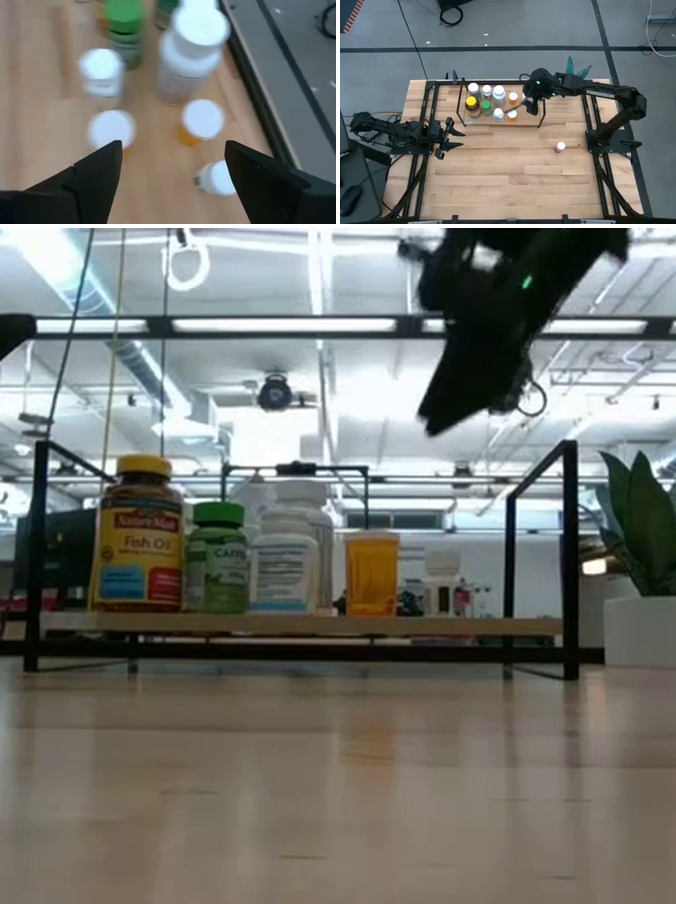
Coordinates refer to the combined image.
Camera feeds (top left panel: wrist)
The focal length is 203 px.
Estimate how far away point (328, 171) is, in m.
1.210
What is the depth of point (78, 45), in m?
0.367
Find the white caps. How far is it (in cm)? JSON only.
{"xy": [202, 118], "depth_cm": 21.8}
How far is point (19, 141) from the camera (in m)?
0.301
